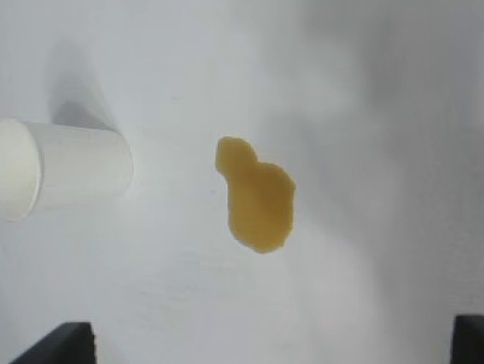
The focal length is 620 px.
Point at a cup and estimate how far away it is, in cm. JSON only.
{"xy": [42, 165], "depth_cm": 38.0}
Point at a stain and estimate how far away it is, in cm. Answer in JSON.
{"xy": [261, 189], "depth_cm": 37.2}
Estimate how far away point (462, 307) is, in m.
0.296
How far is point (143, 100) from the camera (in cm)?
43.7
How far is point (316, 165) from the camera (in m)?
0.345
